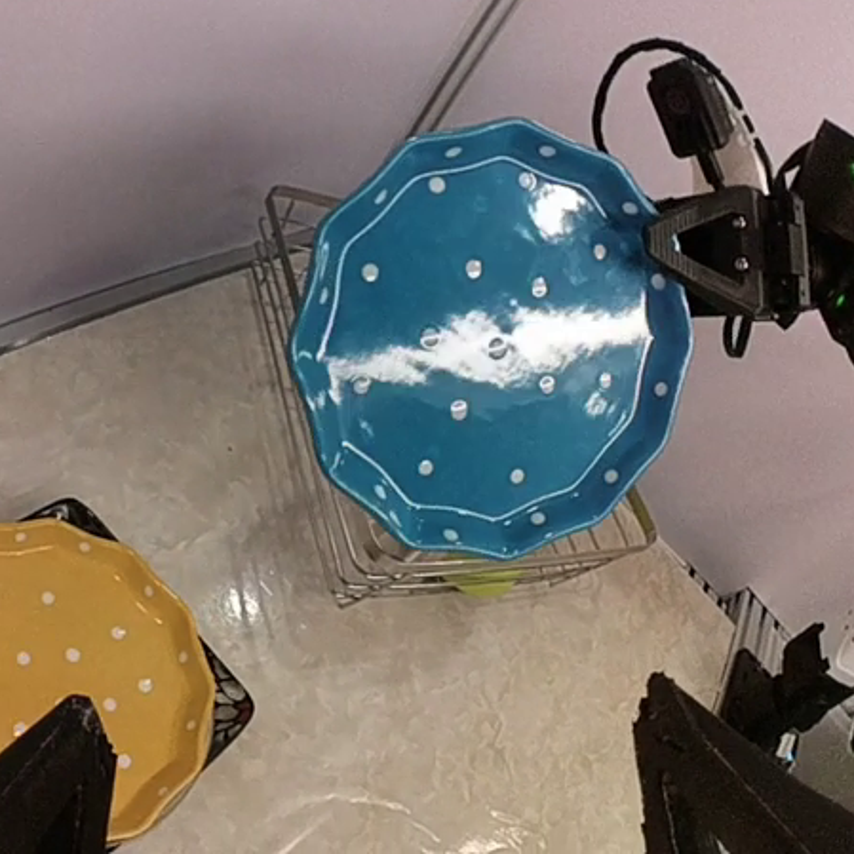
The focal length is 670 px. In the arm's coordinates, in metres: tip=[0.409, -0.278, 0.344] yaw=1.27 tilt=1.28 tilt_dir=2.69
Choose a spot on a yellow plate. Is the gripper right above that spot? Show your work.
Yellow plate: at (31, 615)
Spot straight below the gripper: below the image
Offset right in the image ≈ -0.073 m
Offset up in the image ≈ 0.128 m
Image right, in the arm's axes = (cos(yaw), sin(yaw)) = (cos(1.27), sin(1.27)) = (0.296, 0.955)
Image up, in the arm's axes = (-sin(yaw), cos(yaw)) = (-0.955, 0.296)
Move = offset right * image right + offset up * image up = -0.073 * (0.296, 0.955) + 0.128 * (-0.955, 0.296) = (-0.144, -0.032) m
New position = tip + move = (0.409, -0.278) + (-0.144, -0.032) = (0.265, -0.310) m
Distance to move = sqrt((-0.144)^2 + (-0.032)^2) = 0.148 m
Lined up (within 0.02 m)? 0.148 >= 0.02, so no
